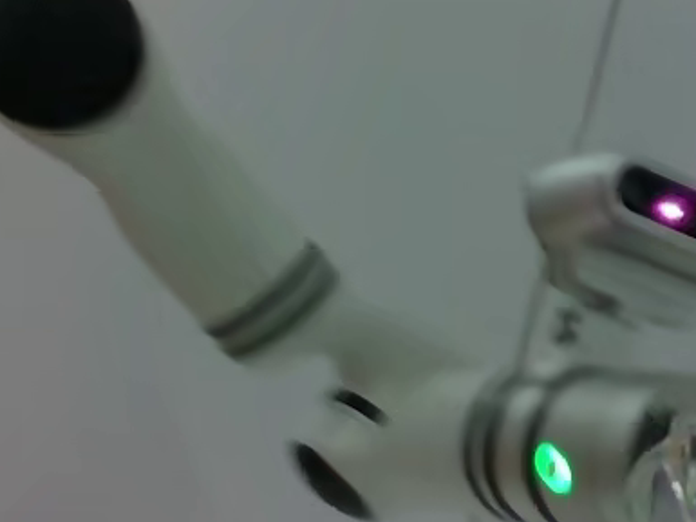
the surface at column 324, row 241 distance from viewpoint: 74 centimeters
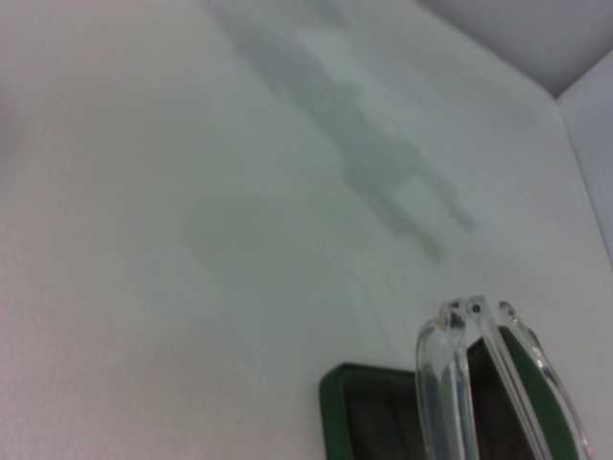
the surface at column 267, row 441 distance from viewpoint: 24 centimeters
